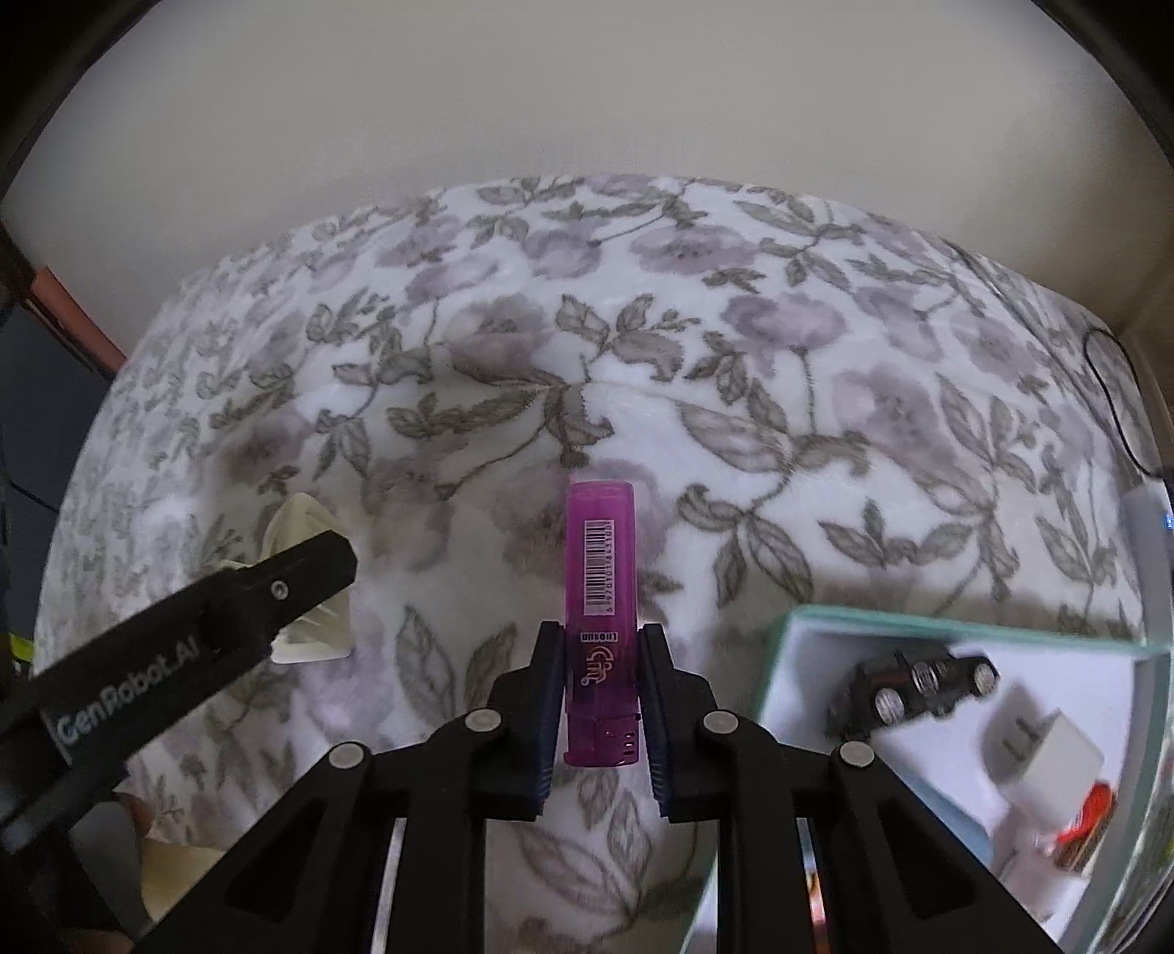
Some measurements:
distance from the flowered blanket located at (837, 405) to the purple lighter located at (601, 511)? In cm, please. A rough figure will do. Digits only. 14
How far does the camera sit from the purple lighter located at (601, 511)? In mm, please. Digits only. 124
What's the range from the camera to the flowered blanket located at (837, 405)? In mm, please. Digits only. 188
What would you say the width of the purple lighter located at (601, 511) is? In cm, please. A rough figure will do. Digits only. 2
